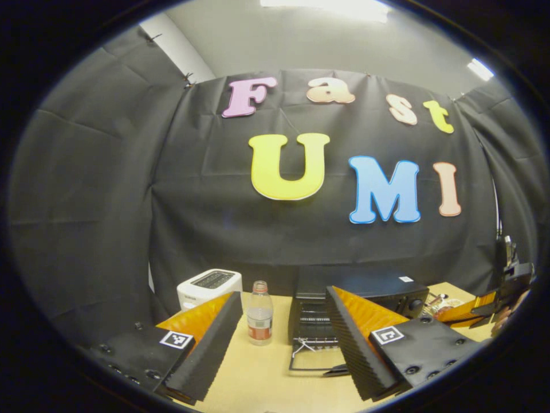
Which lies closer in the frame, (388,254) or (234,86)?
(388,254)

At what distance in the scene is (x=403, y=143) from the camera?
710mm

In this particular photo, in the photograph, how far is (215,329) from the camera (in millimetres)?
81

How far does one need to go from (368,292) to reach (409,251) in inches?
19.41

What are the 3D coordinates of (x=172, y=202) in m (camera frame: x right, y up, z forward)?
(-0.500, 0.023, 0.793)

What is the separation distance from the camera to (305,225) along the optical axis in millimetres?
723

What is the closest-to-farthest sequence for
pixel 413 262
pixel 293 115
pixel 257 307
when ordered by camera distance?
pixel 257 307 < pixel 413 262 < pixel 293 115

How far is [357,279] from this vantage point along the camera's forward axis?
1.411ft

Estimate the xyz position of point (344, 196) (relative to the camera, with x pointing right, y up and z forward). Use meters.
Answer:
(0.286, 0.048, 0.716)

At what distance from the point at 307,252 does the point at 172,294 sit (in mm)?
750

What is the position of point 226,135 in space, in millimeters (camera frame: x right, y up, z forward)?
(-238, 391, 810)

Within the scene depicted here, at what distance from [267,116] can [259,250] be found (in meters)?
0.709

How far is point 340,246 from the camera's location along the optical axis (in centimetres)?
69.5

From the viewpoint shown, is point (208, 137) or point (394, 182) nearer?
point (394, 182)

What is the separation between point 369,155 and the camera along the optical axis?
729mm

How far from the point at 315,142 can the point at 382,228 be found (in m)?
0.514

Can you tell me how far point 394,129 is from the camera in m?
0.724

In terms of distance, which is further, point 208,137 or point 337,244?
point 208,137

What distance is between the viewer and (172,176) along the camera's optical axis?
2.652 ft

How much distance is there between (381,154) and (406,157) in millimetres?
147

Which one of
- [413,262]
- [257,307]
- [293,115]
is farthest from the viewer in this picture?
[293,115]

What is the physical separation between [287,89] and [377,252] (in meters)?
1.027

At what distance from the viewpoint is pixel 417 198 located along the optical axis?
2.179ft
